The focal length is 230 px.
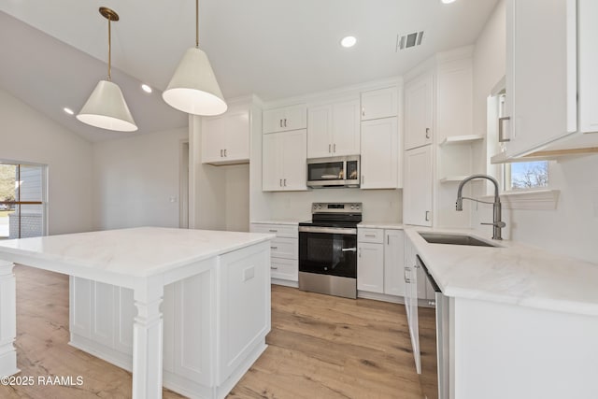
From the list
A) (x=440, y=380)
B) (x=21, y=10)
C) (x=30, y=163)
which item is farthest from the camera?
(x=30, y=163)

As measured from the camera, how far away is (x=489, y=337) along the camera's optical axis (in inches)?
25.4

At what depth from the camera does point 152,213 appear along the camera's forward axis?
200 inches

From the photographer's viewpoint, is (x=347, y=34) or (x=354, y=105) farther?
(x=354, y=105)

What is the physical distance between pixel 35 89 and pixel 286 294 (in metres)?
6.10

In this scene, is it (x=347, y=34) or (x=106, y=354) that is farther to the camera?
(x=347, y=34)

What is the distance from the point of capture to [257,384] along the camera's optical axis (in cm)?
147

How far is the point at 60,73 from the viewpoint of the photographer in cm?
387

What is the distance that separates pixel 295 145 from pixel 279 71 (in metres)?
1.01

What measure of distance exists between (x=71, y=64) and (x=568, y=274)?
588cm

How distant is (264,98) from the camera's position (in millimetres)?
3525

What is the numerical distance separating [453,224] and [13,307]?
145 inches

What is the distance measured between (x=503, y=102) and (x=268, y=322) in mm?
2621

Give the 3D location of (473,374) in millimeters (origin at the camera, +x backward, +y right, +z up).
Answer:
(-653, 500, -501)

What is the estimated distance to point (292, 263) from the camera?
10.3 ft

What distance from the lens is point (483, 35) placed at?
2057mm

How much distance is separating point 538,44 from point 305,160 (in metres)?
2.75

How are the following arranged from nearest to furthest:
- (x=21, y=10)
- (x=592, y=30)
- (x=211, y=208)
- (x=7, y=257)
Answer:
1. (x=592, y=30)
2. (x=7, y=257)
3. (x=21, y=10)
4. (x=211, y=208)

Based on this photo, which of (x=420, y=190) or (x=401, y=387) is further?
(x=420, y=190)

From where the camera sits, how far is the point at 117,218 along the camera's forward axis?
5566 millimetres

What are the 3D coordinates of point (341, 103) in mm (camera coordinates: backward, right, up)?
(-3201, 598, 1353)

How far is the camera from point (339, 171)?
126 inches

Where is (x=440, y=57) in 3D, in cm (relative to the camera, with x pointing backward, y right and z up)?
(-238, 148, 149)
